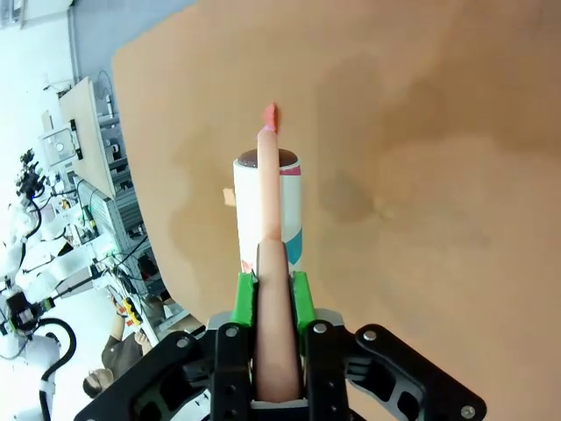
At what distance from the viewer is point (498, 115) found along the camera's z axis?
16.0 cm

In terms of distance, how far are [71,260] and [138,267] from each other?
0.38 m

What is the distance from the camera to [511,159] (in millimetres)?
164

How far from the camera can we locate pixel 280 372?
0.10 metres

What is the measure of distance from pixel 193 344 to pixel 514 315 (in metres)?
0.23

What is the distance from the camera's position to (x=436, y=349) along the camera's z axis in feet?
0.84

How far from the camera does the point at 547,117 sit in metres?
0.14

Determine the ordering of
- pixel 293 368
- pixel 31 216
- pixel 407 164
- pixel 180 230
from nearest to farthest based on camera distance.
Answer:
pixel 293 368 → pixel 407 164 → pixel 180 230 → pixel 31 216

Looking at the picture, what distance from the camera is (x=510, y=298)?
19.1cm

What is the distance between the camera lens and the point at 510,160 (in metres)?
0.17

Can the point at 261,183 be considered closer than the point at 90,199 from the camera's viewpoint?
Yes

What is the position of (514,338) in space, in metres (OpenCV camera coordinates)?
(0.190, 0.099, 0.195)

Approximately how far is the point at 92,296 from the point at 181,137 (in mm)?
3985

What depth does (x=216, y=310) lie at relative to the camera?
1.893 ft

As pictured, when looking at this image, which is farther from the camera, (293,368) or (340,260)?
(340,260)

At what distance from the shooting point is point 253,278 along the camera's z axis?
0.15m

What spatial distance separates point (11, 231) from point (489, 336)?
184.5 centimetres

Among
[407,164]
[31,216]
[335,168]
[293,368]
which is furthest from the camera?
[31,216]

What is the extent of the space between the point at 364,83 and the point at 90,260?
1.66 meters

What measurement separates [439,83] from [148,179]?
0.54 m

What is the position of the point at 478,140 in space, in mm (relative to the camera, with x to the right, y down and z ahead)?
(130, -50, 177)

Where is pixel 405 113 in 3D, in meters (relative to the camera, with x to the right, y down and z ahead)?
(0.089, -0.074, 0.208)

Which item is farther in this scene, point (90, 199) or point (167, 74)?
point (90, 199)
